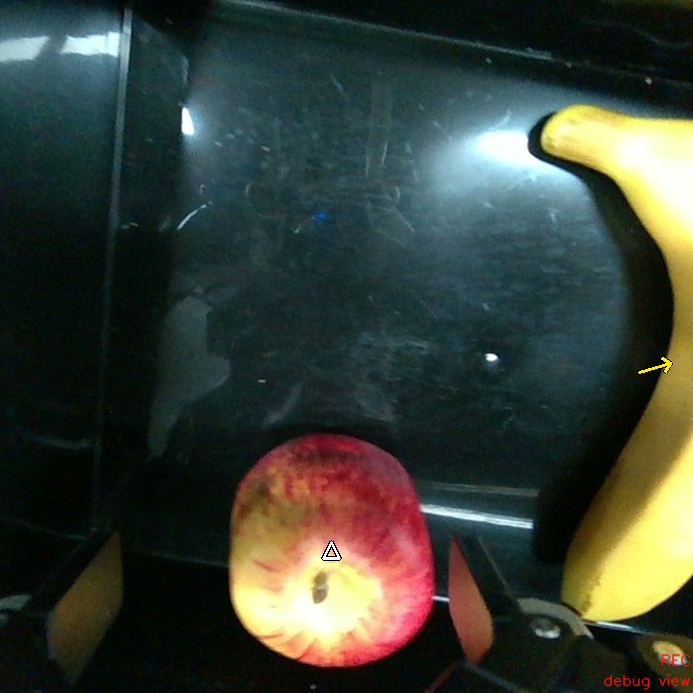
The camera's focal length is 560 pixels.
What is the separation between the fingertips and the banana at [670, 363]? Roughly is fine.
The fingertips are 6 inches from the banana at [670, 363].
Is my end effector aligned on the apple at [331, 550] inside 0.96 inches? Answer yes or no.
Yes.
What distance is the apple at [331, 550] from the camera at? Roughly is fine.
It's about 7 inches away.
